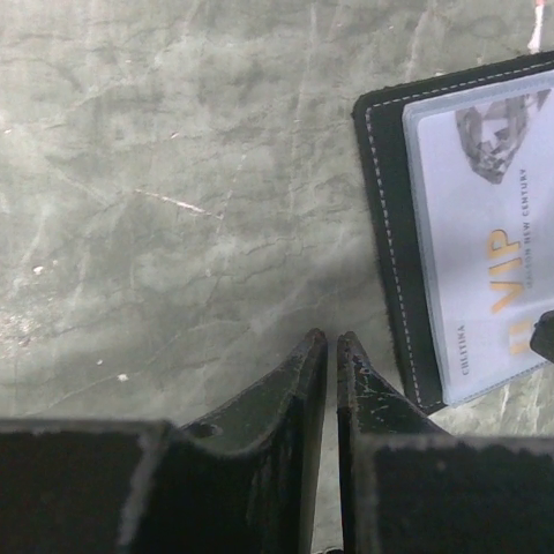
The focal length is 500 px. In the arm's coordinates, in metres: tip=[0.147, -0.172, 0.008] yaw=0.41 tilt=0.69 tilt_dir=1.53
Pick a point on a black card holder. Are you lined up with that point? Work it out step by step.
Black card holder: pixel (379, 112)
Spot straight below the gripper: (327, 333)
Gap right in the picture ~ 0.011 m
Gap up in the picture ~ 0.064 m
Picture right, in the arm's axes = (cos(yaw), sin(yaw)) = (cos(0.41), sin(0.41)) = (0.917, 0.399)
Picture up, in the arm's axes = (-sin(yaw), cos(yaw)) = (-0.399, 0.917)
Move = gap right * picture right + gap up * picture up = 0.011 * (0.917, 0.399) + 0.064 * (-0.399, 0.917) = (-0.015, 0.063) m
Goal = tip + move = (0.147, -0.172) + (-0.015, 0.063) = (0.132, -0.109) m
Distance to move = sqrt((-0.015)**2 + 0.063**2) = 0.065 m
Lined up (within 0.02 m)? 0.065 >= 0.02, so no
